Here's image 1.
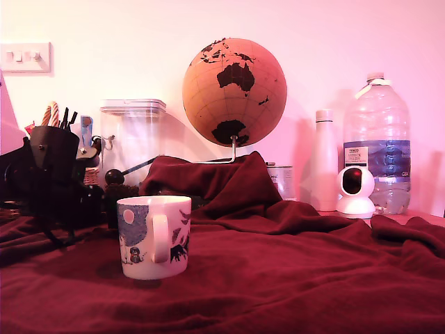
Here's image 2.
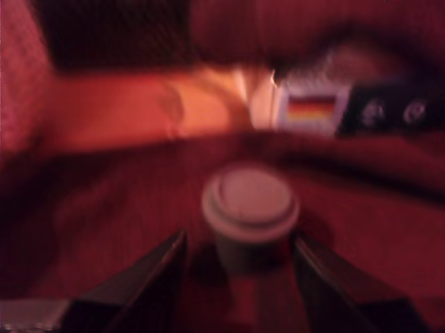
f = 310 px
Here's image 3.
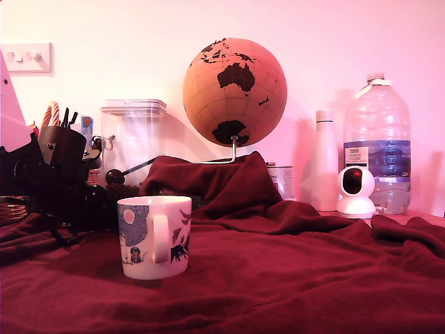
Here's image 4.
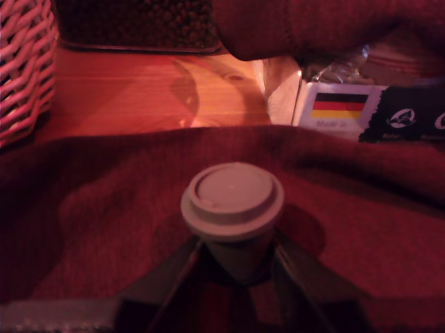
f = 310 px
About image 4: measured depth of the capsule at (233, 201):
9 cm
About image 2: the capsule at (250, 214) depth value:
11 cm
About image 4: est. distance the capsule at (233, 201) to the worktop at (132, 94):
17 cm
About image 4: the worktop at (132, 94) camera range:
23 cm
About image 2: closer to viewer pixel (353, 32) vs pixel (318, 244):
pixel (318, 244)
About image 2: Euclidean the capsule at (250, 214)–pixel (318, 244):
3 cm
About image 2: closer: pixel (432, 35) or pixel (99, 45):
pixel (432, 35)
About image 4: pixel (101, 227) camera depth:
14 cm
